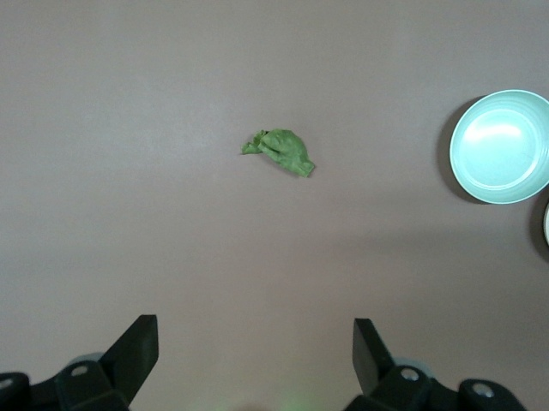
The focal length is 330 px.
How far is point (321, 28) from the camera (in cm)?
58.2
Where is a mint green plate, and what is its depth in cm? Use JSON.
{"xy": [500, 139], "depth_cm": 59.6}
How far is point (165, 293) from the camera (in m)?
0.672
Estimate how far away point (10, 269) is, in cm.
67.5
